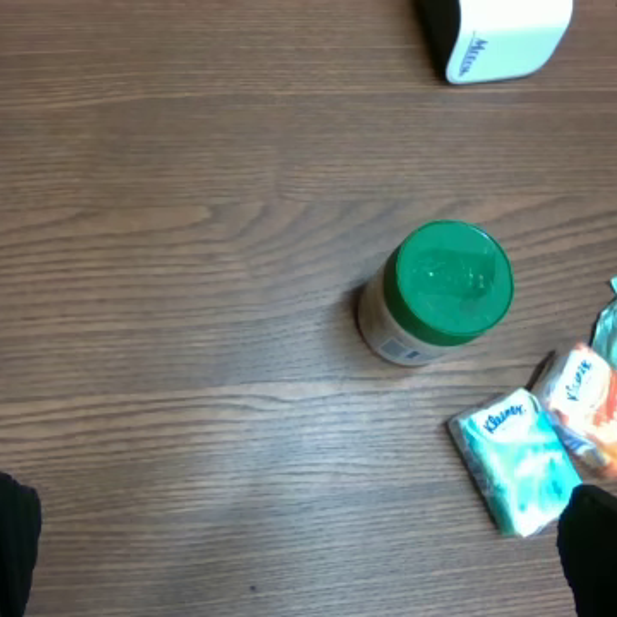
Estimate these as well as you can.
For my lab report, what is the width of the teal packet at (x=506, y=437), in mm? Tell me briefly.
About 55 mm, judging by the image.
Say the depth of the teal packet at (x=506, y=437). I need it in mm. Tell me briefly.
About 328 mm.
